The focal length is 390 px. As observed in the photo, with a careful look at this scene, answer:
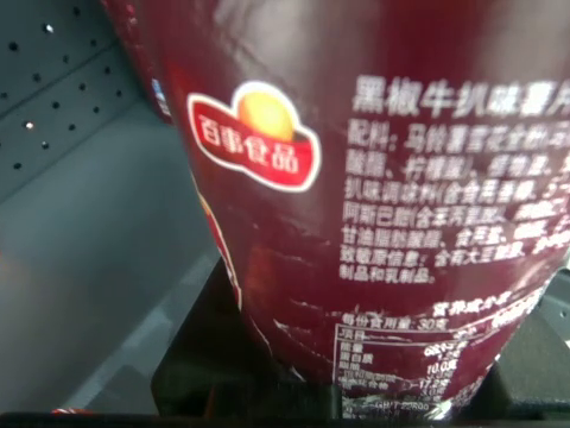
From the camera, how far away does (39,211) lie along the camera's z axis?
0.313m

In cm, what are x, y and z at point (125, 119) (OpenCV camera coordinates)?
(-14.1, -8.4, 36.3)

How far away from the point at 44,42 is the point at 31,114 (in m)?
0.053

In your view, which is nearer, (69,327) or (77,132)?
(69,327)

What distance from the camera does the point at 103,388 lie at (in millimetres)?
242

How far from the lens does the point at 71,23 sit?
298mm

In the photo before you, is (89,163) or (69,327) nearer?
(69,327)

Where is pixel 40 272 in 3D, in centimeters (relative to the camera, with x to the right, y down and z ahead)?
(-16.8, 4.1, 28.5)

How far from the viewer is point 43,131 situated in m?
0.319

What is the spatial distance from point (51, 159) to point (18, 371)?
16.5 centimetres

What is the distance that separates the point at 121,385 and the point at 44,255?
0.377ft

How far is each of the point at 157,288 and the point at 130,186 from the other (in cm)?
9.4

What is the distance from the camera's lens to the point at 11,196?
32.1 centimetres

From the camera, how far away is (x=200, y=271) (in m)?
0.282

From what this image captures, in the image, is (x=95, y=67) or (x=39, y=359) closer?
(x=39, y=359)

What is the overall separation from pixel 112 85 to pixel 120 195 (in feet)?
0.329

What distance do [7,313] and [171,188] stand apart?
0.134 m

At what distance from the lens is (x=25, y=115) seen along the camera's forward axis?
30.3 cm

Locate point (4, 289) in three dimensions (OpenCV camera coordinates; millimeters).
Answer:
(-188, 51, 280)

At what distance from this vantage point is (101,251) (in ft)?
0.962

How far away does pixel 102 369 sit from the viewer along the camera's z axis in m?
0.249
